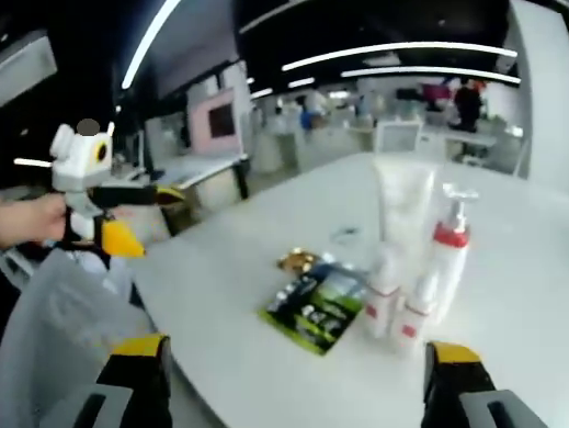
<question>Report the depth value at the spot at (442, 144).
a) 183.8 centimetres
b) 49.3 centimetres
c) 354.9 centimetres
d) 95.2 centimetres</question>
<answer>a</answer>
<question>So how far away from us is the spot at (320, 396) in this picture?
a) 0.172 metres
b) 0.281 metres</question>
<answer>a</answer>
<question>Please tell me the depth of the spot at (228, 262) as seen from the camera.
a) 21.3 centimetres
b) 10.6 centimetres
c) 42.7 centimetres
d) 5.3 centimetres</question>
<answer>c</answer>
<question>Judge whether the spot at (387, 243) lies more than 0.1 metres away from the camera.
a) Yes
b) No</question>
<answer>a</answer>
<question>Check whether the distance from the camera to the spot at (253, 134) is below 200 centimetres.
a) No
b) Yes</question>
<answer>a</answer>
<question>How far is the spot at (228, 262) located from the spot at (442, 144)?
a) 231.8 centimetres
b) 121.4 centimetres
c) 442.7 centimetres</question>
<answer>a</answer>
